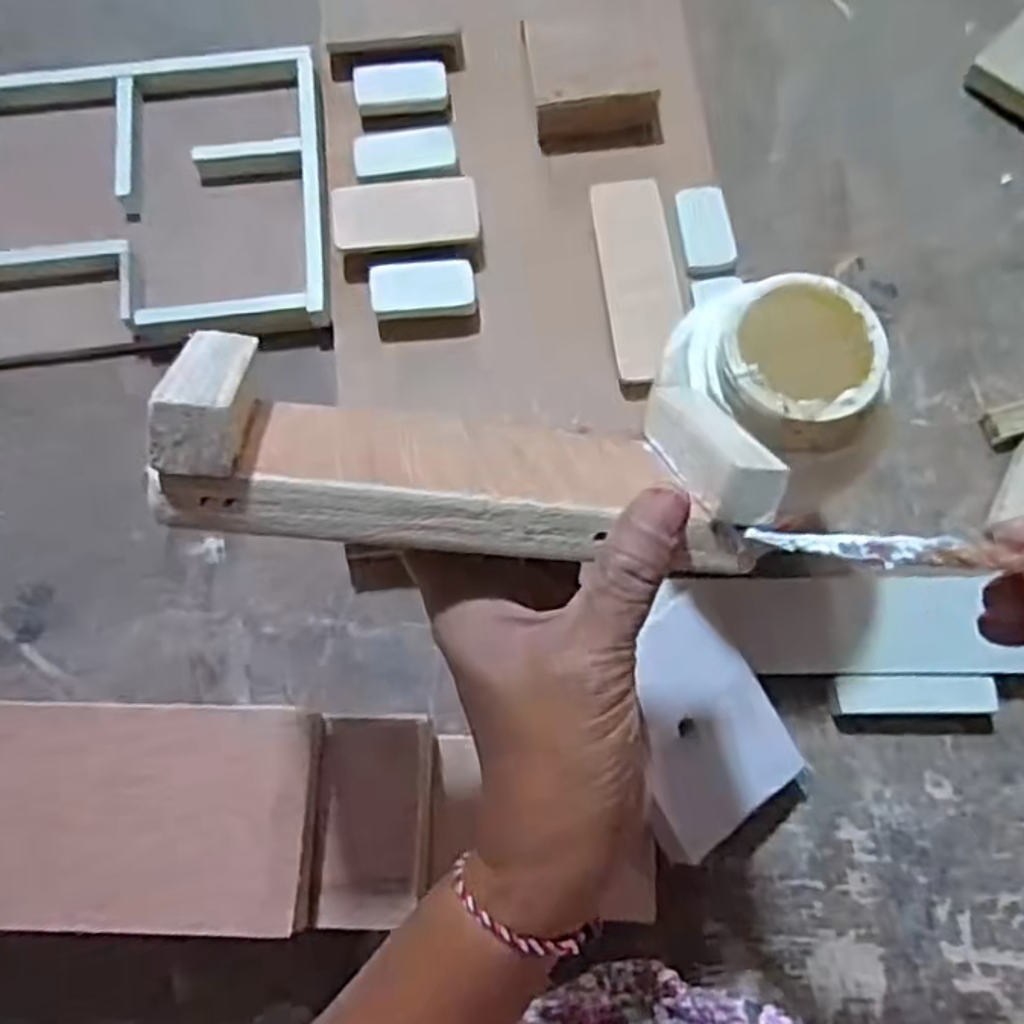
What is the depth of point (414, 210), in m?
0.488
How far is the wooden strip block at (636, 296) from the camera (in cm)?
48.0
